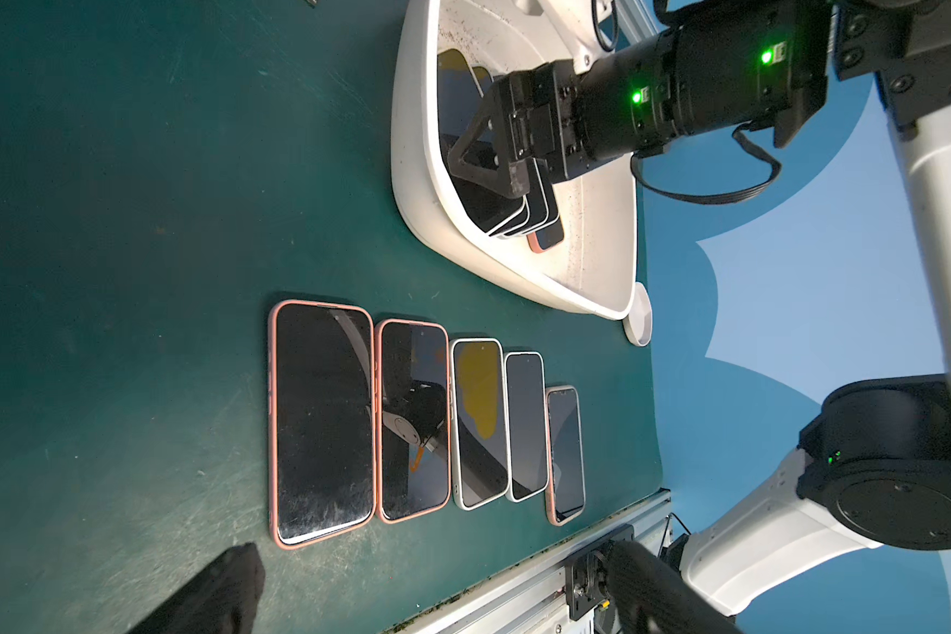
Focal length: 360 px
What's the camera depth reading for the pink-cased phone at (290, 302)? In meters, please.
0.234
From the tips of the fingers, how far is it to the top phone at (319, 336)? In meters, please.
0.179
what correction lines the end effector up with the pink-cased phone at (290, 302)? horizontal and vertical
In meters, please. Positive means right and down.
(-0.094, -0.003)
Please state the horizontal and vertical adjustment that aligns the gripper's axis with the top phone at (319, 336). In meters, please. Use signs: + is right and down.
(-0.079, 0.020)
